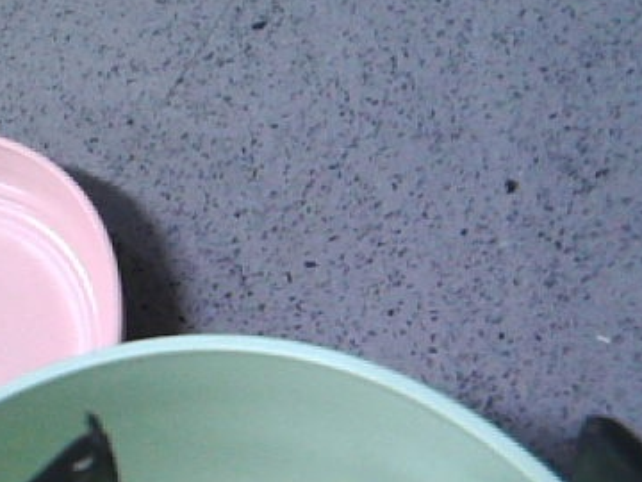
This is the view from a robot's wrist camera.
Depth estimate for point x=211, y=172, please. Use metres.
0.319 m or so.

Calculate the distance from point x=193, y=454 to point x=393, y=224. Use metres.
Somewhere around 0.119 m.

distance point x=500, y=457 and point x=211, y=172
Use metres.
It comes to 0.195 m.

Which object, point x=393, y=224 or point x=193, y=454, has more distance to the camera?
Point x=393, y=224, it's more distant.

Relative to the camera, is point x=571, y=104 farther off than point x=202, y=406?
yes

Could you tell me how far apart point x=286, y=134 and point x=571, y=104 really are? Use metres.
I get 0.100 m.

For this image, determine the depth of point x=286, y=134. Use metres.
I'd say 0.319 m.

